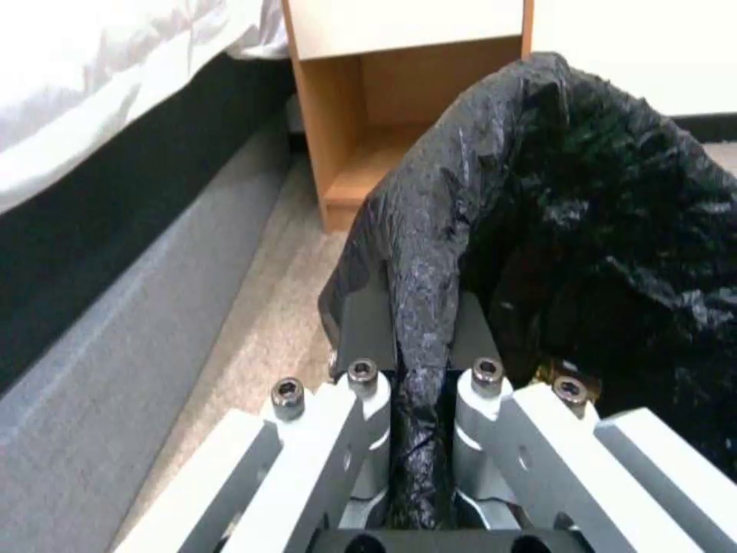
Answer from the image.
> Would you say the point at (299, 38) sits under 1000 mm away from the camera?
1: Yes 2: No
1
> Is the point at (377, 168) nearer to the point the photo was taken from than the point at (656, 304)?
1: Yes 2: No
2
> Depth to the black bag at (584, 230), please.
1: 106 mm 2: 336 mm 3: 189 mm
3
